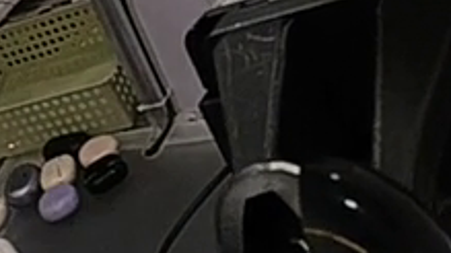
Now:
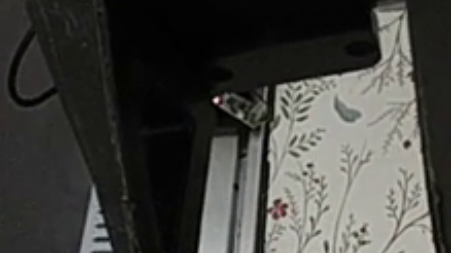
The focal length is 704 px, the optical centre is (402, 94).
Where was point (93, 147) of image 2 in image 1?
moved
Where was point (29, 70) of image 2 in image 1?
out of view
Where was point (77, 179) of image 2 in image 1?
out of view
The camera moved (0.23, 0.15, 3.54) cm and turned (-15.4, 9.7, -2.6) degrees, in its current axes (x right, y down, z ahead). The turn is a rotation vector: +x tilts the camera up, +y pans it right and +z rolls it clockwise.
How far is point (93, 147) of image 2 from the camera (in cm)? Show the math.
In image 1: it moved, so can't triangulate
Depth: about 13.2 cm
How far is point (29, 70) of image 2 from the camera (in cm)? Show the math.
In image 1: out of view, so can't triangulate
Depth: about 55.4 cm
